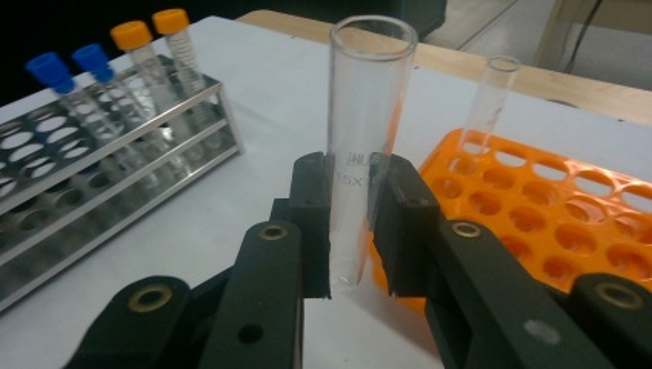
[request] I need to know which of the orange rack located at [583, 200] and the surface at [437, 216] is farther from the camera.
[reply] orange rack located at [583, 200]
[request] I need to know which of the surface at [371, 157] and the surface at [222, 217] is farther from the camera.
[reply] surface at [222, 217]
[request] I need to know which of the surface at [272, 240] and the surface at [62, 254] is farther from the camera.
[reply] surface at [62, 254]
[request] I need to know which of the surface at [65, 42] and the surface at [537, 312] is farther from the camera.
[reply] surface at [65, 42]
